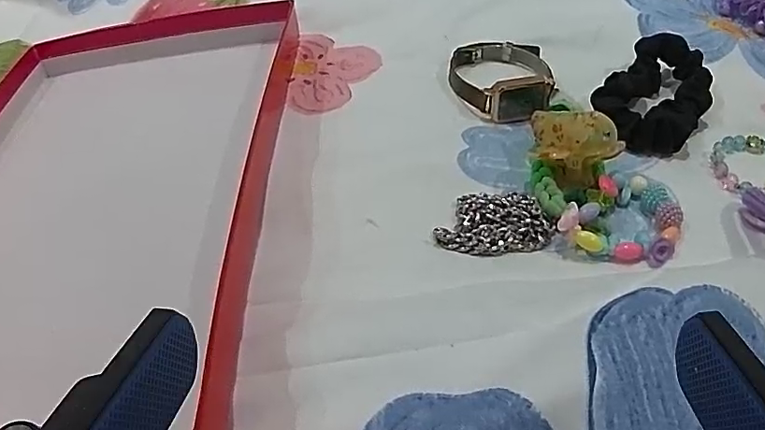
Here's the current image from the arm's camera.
- If a card slides sideways across the lens and the black scrunchie is still visible after the watch is hidden, which side did the card come from, left or right?
- left
- If the black scrunchie tows the watch behind it, which way is the pair heading in the image, right or left?
- right
